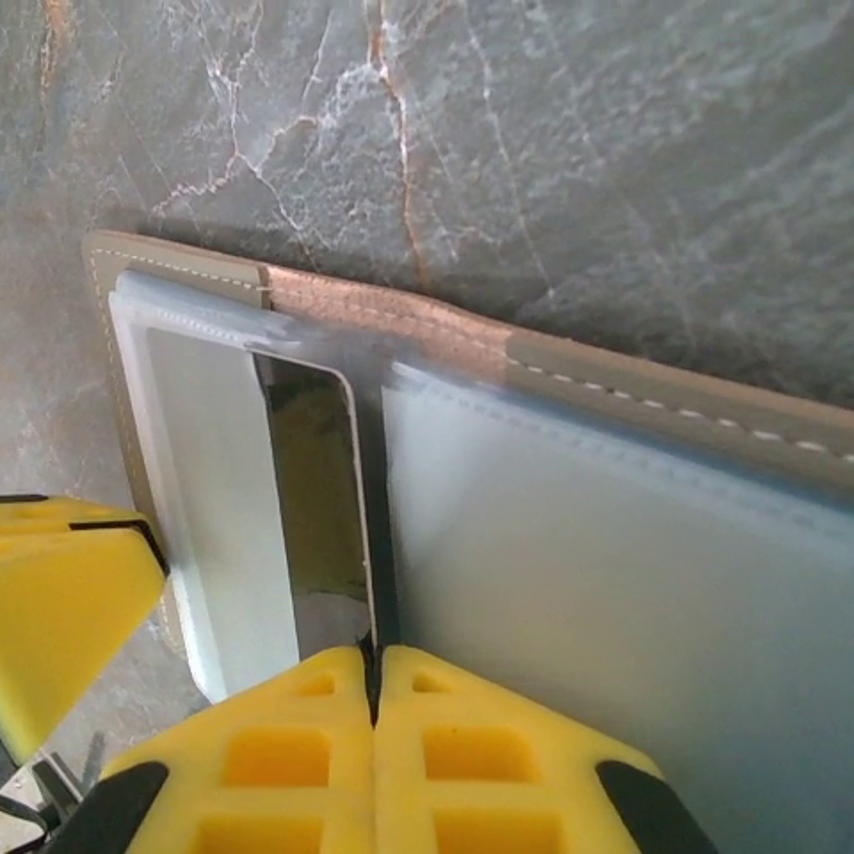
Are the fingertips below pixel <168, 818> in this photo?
No.
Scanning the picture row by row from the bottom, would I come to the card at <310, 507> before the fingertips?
No.
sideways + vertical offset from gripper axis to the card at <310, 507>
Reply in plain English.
In the plane at right angles to the fingers, the tool must move to align with the card at <310, 507> by 0.010m left and 0.018m up.
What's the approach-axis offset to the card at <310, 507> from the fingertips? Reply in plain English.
Only counting the approach direction, the card at <310, 507> is forward of the fingertip plane by 0.015m.
